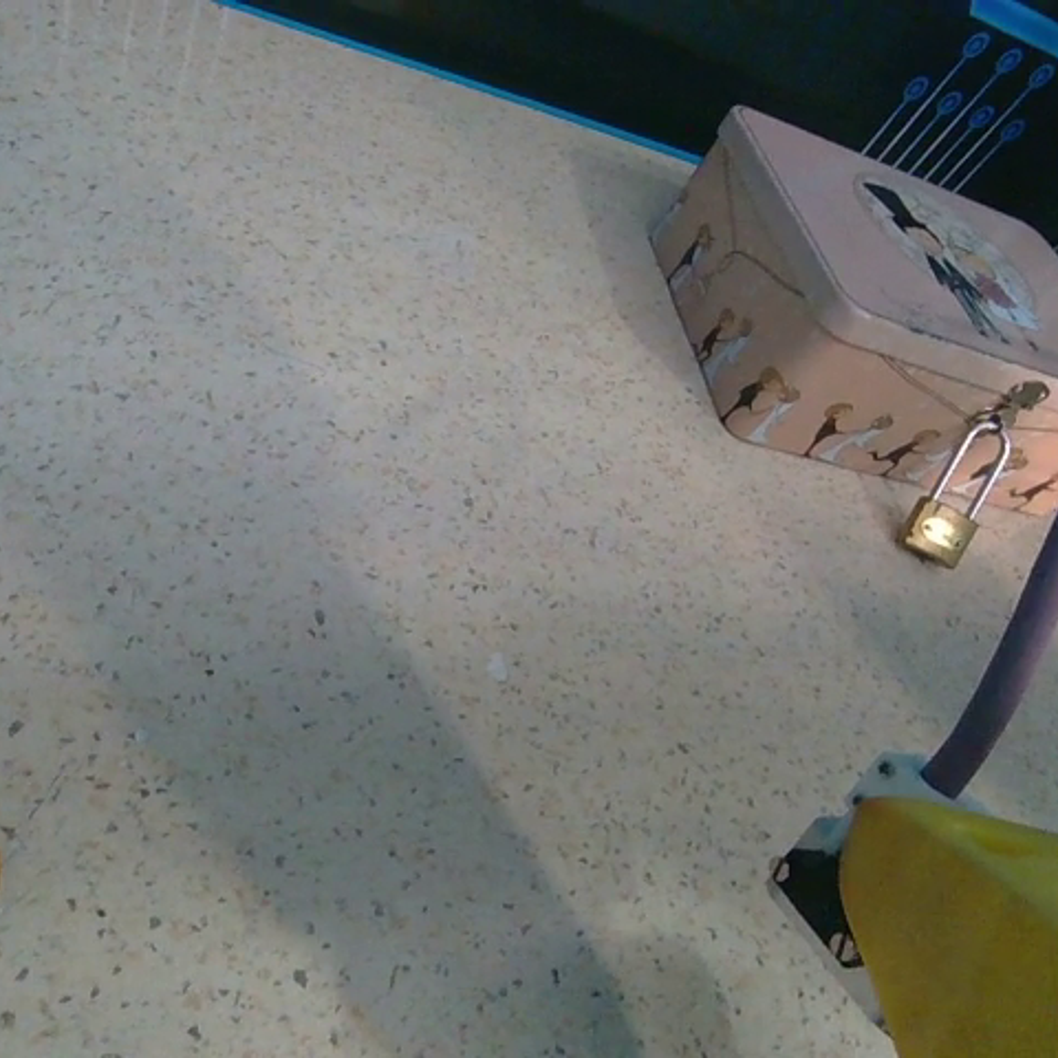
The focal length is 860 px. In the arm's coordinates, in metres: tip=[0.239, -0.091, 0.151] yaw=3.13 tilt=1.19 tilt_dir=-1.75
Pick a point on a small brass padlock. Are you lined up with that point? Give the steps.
Small brass padlock: pixel (940, 530)
Spot straight below the gripper: (173, 1037)
Gap right in the image ≈ 0.325 m
Gap up in the image ≈ 0.236 m
Image right, in the arm's axes = (cos(yaw), sin(yaw)) = (cos(3.13), sin(3.13)) = (-1.000, 0.012)
Image up, in the arm's axes = (-sin(yaw), cos(yaw)) = (-0.012, -1.000)
Move = gap right * image right + gap up * image up = 0.325 * (-1.000, 0.012) + 0.236 * (-0.012, -1.000) = (-0.328, -0.232) m
Target = tip + move = (0.239, -0.091) + (-0.328, -0.232) = (-0.089, -0.323) m
Length of the move = sqrt((-0.328)^2 + (-0.232)^2) = 0.402 m
Lined up (within 0.02 m)? 0.402 >= 0.02, so no
